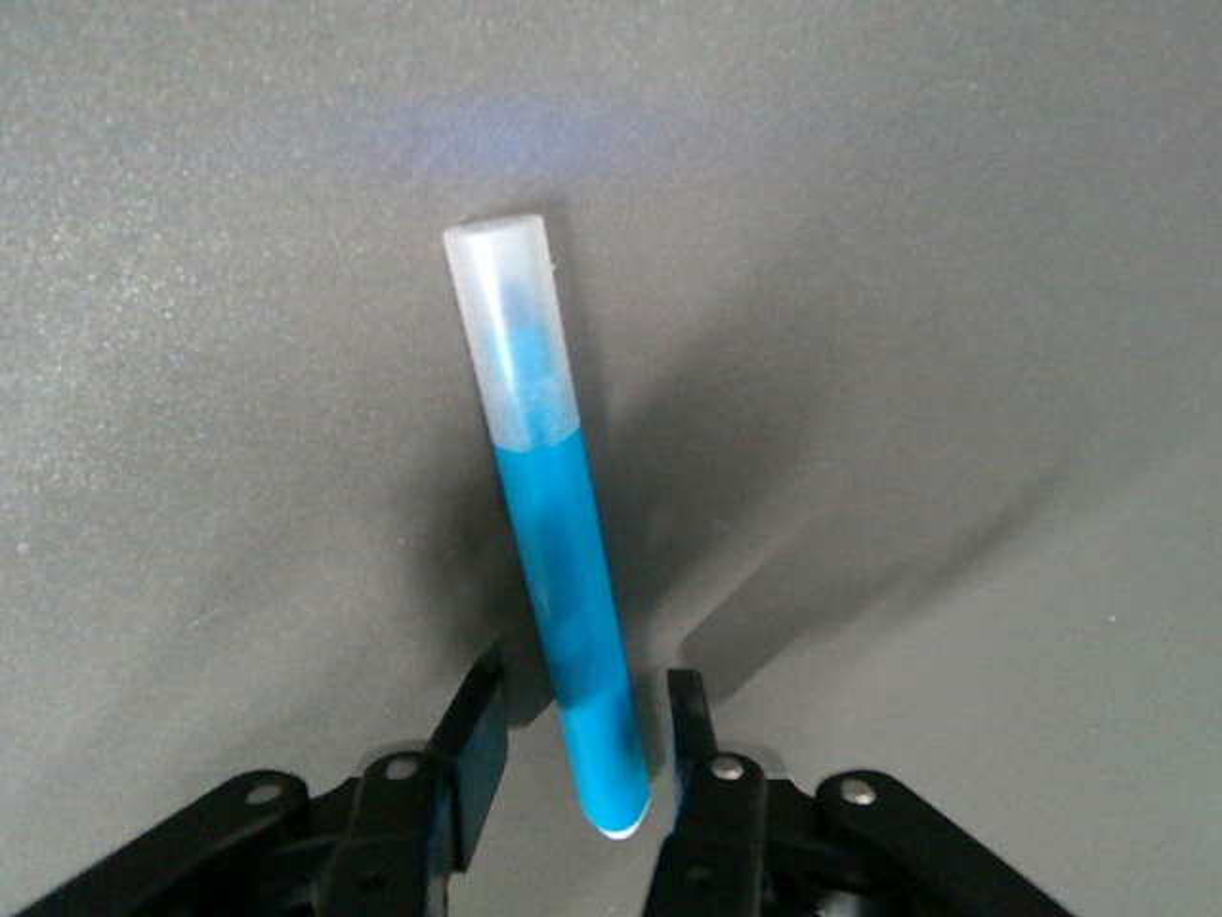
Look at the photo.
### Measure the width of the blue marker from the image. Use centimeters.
1.4 cm.

